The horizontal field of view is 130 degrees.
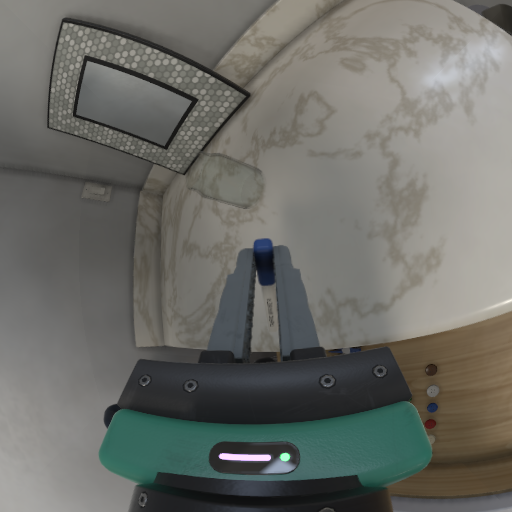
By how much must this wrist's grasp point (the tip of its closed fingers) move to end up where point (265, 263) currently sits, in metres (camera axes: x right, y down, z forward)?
(0.000, 0.004, -0.009)

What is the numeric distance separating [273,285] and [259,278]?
0.056 feet

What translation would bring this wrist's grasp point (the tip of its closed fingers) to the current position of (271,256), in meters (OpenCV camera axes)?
(0.004, 0.000, -0.012)

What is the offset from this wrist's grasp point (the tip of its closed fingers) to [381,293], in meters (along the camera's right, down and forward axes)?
(0.128, 0.039, 0.046)

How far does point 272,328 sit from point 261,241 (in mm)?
119

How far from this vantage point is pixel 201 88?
424mm

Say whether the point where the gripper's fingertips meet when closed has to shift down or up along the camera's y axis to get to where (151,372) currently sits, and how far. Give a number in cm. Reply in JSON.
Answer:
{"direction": "down", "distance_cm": 3.5}

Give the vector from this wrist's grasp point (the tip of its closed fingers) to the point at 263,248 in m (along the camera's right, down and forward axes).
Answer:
(-0.001, -0.006, -0.016)

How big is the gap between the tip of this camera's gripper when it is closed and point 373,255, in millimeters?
137

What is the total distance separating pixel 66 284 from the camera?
0.572 metres

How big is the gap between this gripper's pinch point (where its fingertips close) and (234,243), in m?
0.273

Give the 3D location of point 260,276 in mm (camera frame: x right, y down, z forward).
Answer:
(3, 16, 170)

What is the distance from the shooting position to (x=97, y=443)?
433 millimetres

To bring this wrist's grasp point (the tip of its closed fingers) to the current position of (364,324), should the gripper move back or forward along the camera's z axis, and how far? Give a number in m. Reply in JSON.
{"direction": "forward", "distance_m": 0.056}

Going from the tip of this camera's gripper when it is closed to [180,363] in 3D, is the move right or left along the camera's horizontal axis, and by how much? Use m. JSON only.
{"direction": "left", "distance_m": 0.030}

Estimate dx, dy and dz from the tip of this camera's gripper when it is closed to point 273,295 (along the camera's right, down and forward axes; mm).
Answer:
(9, 33, 24)

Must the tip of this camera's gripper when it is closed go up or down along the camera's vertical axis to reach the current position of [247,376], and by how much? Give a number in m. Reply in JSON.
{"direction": "down", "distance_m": 0.032}

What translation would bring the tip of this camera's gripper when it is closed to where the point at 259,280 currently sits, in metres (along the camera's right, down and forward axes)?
(-0.004, 0.018, 0.007)

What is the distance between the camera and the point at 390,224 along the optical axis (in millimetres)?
213
